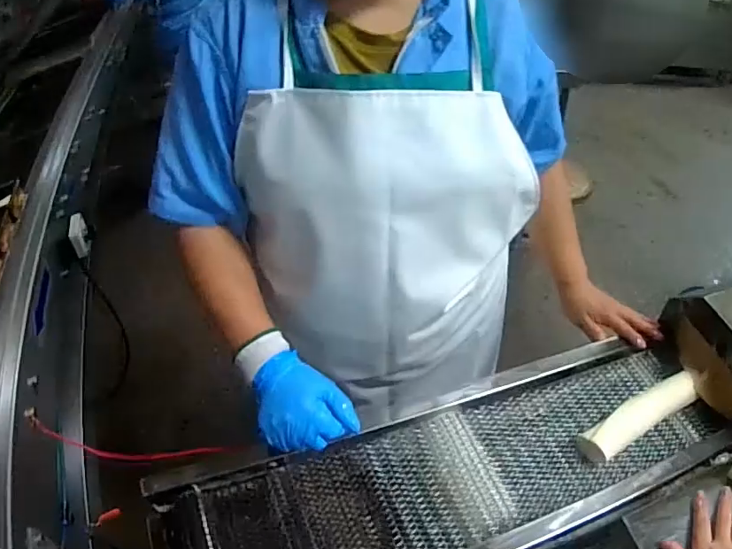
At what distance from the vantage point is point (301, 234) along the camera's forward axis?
0.594 meters

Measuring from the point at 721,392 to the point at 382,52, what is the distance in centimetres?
59.4

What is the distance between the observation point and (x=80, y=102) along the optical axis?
1.600m

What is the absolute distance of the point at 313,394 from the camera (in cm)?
60.2

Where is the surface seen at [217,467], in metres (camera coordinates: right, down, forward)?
(-0.196, 0.239, 0.649)

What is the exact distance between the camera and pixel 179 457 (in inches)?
26.84

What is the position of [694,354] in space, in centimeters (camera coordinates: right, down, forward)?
(44.8, 9.9, 64.3)

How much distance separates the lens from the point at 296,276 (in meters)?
0.641

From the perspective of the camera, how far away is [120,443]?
185.1 cm

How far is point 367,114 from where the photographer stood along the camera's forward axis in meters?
0.524

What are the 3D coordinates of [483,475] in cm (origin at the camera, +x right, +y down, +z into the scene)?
(13.2, 22.8, 57.9)

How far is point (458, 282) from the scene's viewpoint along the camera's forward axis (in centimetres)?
63.6

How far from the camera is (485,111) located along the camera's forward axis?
1.841 ft

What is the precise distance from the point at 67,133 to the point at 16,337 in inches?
33.50
